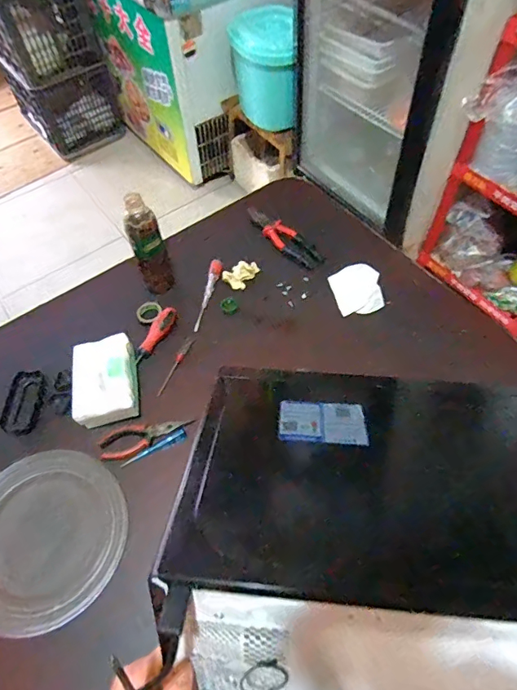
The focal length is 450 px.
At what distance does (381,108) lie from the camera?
1.427 meters

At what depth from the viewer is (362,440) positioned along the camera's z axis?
461 millimetres

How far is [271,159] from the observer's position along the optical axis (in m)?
2.105

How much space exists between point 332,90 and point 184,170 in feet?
3.016

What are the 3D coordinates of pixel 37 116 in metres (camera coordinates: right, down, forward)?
(-1.174, -1.218, 2.421)

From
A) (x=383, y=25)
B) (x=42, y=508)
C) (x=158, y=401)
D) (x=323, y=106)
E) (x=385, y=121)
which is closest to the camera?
(x=42, y=508)

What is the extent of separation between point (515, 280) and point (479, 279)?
11.0 cm

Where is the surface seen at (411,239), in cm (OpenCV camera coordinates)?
(54.9, -37.9, 163.2)

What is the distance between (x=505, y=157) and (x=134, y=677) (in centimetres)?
142.6

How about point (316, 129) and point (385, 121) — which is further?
point (316, 129)

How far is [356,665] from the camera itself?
0.337 m

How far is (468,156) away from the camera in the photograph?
1.341m

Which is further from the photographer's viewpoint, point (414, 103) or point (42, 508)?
point (414, 103)

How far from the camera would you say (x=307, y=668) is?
36.5 cm

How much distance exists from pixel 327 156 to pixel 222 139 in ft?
2.070

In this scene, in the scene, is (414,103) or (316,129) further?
(316,129)

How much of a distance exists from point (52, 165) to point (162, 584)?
8.984 ft

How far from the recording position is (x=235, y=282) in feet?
3.028

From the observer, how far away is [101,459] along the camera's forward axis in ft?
2.403

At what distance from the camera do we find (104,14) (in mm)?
2061

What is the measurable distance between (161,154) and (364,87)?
1253 mm

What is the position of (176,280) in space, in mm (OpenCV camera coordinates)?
(-167, -132, 925)

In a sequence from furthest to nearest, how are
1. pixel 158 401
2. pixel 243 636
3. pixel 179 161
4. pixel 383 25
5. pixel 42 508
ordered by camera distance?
pixel 179 161 → pixel 383 25 → pixel 158 401 → pixel 42 508 → pixel 243 636
